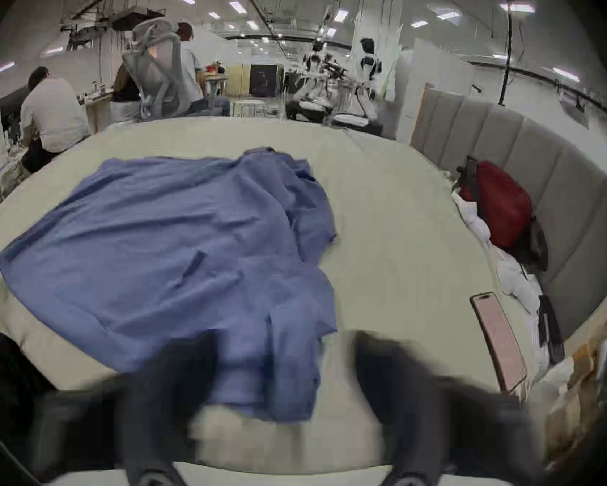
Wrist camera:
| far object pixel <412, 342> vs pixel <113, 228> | pixel <113, 228> |
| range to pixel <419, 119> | 83.7 cm |
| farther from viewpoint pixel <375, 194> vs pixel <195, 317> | pixel <375, 194> |
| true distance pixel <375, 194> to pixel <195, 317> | 40.3 cm |
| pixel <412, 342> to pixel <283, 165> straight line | 34.7 cm |
